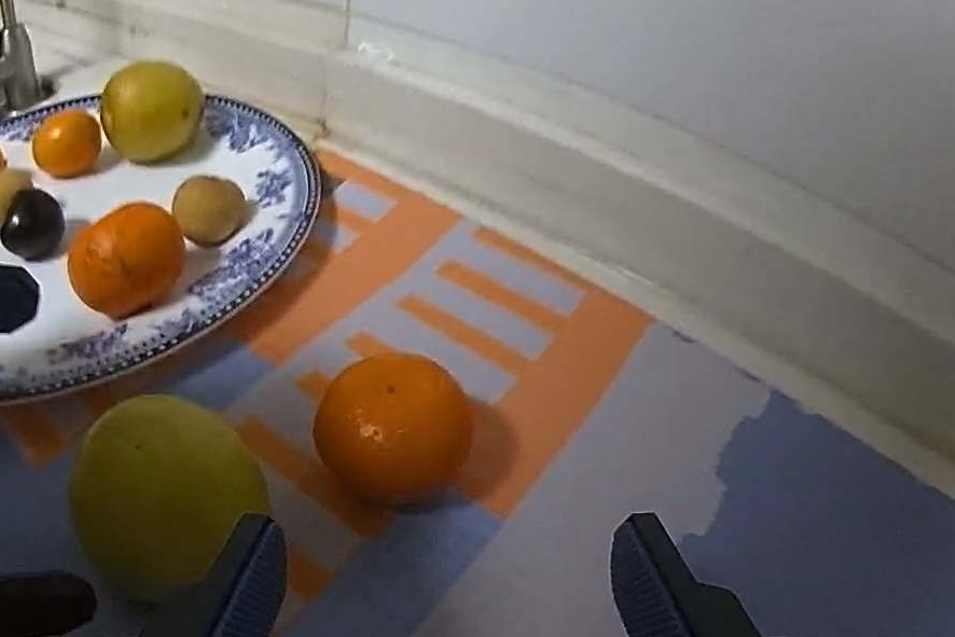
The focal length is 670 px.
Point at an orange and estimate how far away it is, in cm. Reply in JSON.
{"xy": [392, 428], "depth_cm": 15.7}
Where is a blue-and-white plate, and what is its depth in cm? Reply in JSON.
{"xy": [277, 176], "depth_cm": 26.4}
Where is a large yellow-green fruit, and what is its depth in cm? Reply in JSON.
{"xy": [168, 494], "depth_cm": 12.5}
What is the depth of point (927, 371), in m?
0.200
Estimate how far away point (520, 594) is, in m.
0.159
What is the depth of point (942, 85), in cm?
16.2
